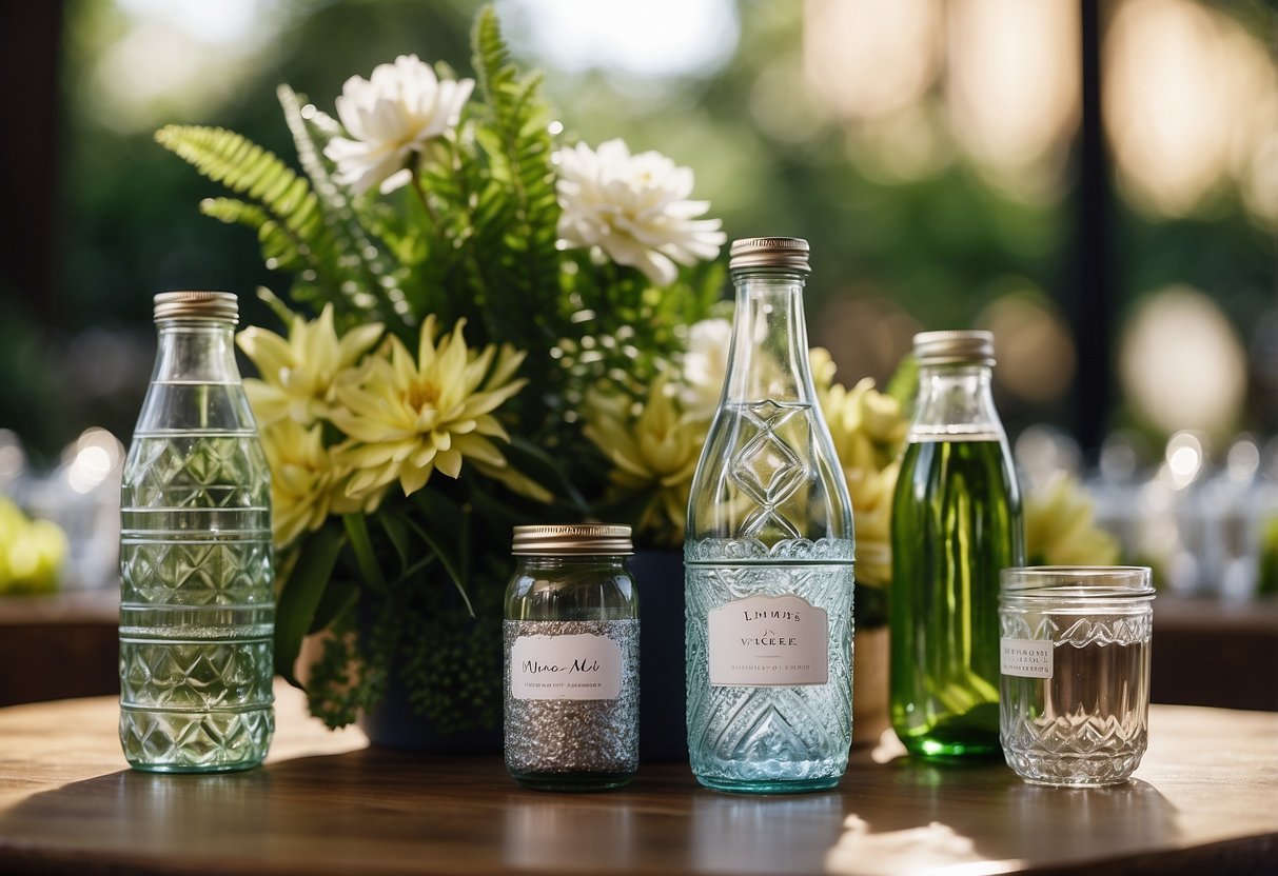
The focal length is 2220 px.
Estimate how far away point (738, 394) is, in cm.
115.1
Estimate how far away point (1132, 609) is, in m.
1.132
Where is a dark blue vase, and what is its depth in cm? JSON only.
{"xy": [660, 655], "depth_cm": 121.5}
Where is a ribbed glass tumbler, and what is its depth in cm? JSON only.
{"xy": [1075, 671], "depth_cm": 112.3}
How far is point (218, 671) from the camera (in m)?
1.161
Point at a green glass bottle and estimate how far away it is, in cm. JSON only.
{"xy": [951, 554], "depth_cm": 122.2}
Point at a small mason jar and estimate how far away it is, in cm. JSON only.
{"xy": [571, 659], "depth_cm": 110.4}
